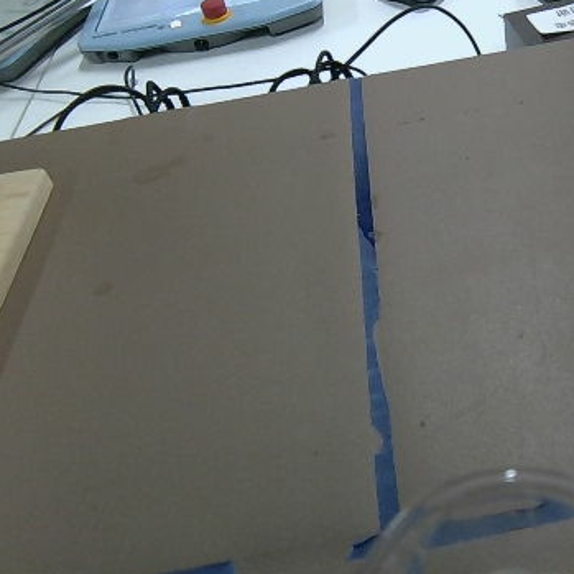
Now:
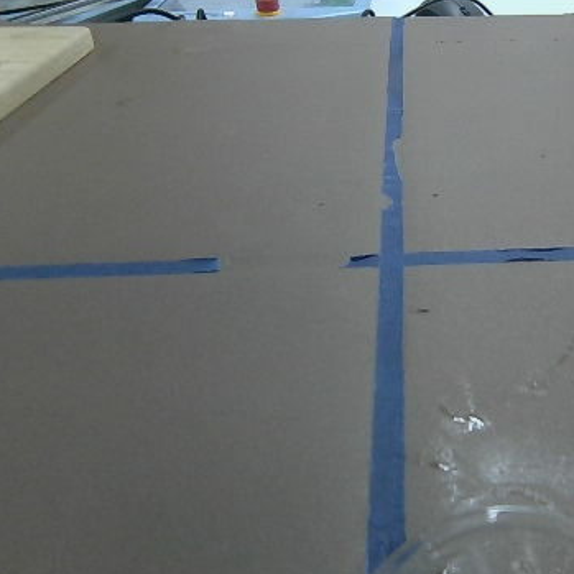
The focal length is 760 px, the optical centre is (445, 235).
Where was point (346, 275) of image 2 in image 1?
[353, 572]
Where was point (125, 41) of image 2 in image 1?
[83, 164]
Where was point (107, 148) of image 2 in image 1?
[99, 378]
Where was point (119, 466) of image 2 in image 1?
out of view
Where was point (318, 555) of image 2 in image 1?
out of view
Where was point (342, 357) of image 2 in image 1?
out of view
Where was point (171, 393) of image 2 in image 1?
out of view
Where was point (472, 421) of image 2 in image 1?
out of view
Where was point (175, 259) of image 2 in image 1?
[192, 565]
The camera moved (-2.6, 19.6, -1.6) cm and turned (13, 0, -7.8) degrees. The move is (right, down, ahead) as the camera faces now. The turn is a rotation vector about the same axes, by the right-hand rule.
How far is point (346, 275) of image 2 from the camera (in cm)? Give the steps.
In image 1: (353, 572)
Lens distortion: small
With the camera's turn undone = (353, 572) rotated by (-13, 0, 7.8) degrees = (276, 786)
Parallax in y = 786 - 275 = 511 px
Pixels from centre = 786 - 235 = 551 px
Depth = (focal length * move down - pixels from centre * move ahead) / parallax = (760 * 19.6 - 551 * (-1.6)) / 511 = (14896 - (-881.6)) / 511 = 15777.6 / 511 = 30.9 cm
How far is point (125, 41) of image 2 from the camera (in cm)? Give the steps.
In image 1: (83, 164)
Lens distortion: small
With the camera's turn undone = (83, 164) rotated by (-13, 0, 7.8) degrees = (85, 288)
Parallax in y = 288 - 41 = 247 px
Pixels from centre = 288 - 235 = 53 px
Depth = (focal length * move down - pixels from centre * move ahead) / parallax = (760 * 19.6 - 53 * (-1.6)) / 247 = (14896 - (-84.8)) / 247 = 14980.8 / 247 = 60.7 cm
